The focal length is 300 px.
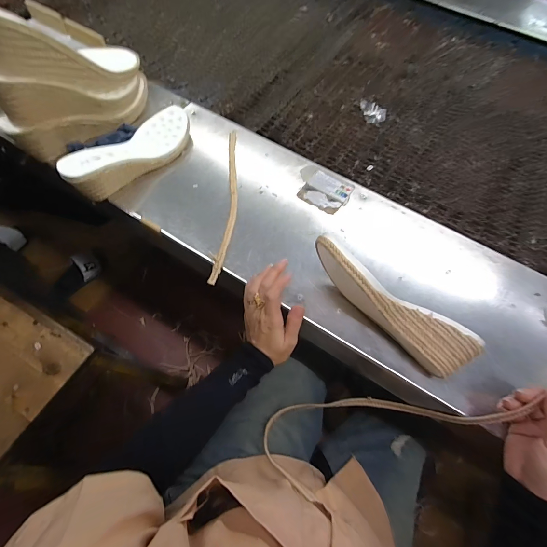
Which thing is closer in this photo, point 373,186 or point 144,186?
point 144,186

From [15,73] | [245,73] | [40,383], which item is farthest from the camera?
[245,73]

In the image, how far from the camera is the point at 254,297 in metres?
0.394

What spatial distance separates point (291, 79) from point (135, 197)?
459mm

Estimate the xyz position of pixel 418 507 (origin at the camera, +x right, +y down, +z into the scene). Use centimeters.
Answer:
(48.2, 77.8, 99.2)

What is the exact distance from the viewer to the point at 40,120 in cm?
43.5

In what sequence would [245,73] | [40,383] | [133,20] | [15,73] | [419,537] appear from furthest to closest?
1. [419,537]
2. [133,20]
3. [245,73]
4. [40,383]
5. [15,73]

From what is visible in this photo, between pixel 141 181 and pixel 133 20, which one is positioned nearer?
pixel 141 181

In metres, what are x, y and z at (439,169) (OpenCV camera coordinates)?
(0.325, -0.205, 0.586)

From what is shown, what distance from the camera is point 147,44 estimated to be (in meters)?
0.728

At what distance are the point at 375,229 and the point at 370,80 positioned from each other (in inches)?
17.76

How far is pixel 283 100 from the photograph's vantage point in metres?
0.646

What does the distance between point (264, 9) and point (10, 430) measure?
1113 millimetres

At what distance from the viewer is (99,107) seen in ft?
1.602

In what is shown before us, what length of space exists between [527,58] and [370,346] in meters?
0.952

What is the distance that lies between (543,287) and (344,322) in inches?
12.24

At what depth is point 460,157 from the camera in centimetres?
60.9

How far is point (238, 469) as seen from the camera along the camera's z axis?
41.5cm

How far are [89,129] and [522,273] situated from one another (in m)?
0.725

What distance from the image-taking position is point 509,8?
0.919 metres

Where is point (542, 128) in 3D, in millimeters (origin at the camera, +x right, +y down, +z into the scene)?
(595, -322, 660)

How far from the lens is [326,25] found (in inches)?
30.95
